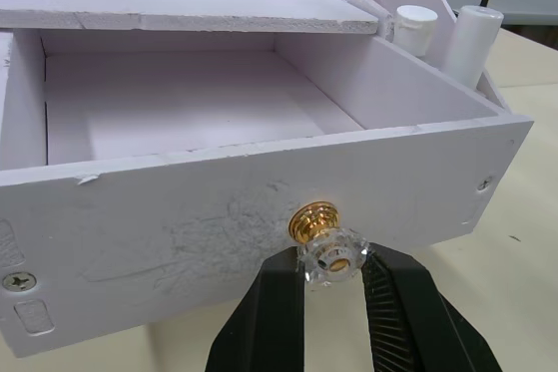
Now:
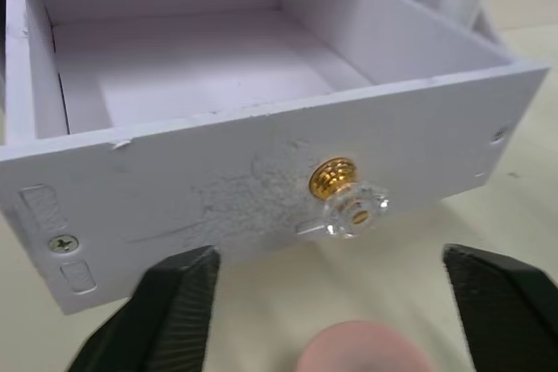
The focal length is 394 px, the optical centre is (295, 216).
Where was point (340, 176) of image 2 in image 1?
moved
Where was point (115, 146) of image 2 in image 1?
moved
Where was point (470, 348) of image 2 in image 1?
on the gripper
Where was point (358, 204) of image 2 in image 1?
moved
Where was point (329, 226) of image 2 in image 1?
moved
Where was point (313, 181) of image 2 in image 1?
moved
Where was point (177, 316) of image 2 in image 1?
on the gripper
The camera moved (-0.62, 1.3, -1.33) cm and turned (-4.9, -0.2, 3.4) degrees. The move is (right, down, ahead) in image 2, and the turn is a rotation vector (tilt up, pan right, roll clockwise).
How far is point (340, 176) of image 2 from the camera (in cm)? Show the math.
Same point in image 1: it moved, so can't triangulate
Estimated depth ≈ 11.7 cm
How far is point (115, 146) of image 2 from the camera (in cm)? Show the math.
Same point in image 1: it moved, so can't triangulate
Estimated depth ≈ 8.4 cm
